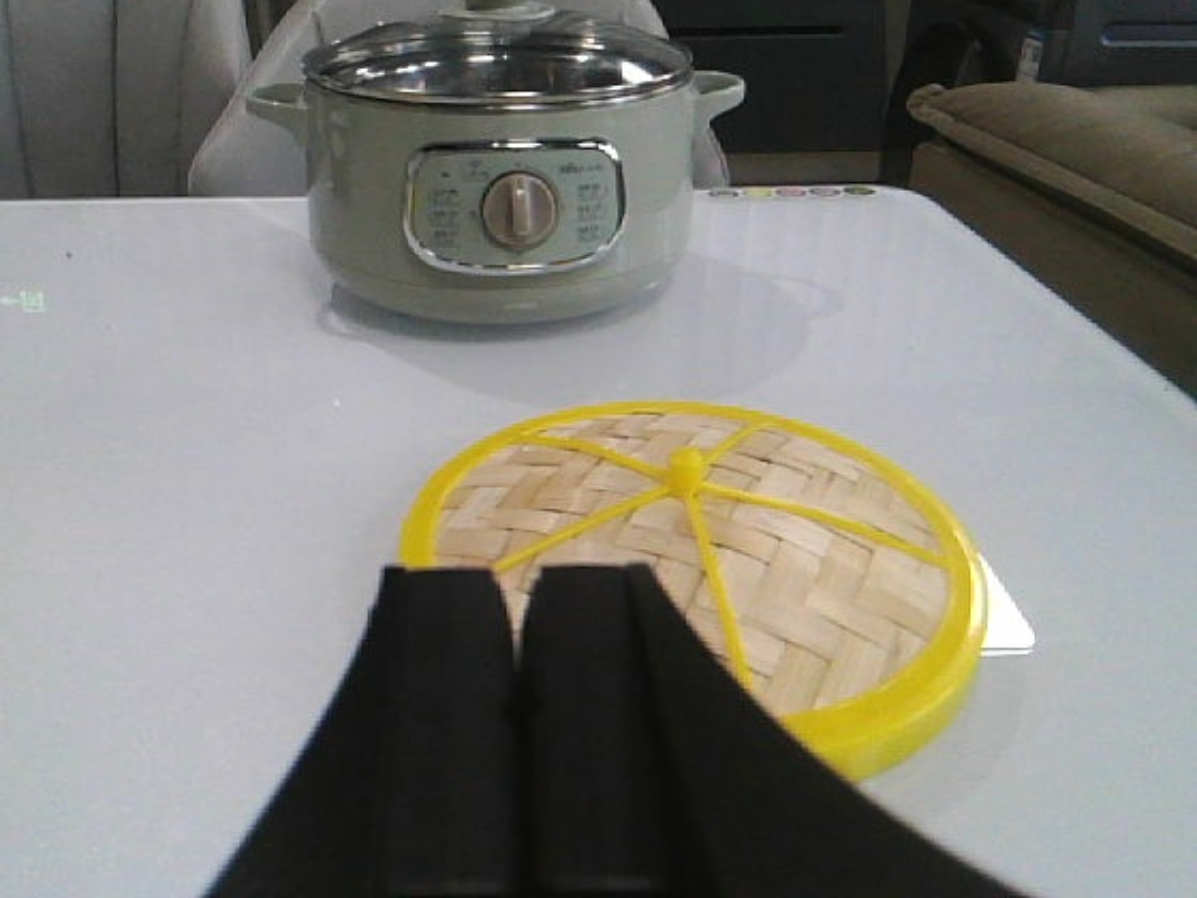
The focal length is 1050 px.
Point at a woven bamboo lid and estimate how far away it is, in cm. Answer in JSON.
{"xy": [828, 578], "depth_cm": 36.7}
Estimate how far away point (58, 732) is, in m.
0.346
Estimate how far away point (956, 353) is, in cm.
60.1
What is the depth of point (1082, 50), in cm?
167.4
